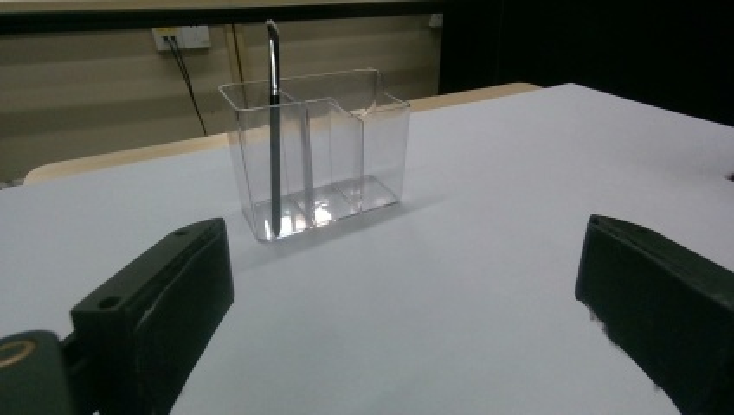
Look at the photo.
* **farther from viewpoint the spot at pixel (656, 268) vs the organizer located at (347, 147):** the organizer located at (347, 147)
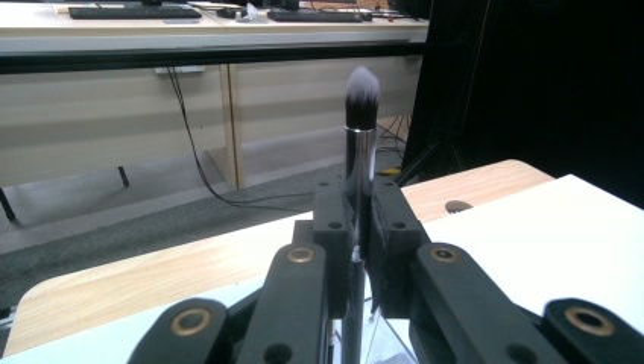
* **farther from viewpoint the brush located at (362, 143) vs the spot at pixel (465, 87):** the spot at pixel (465, 87)
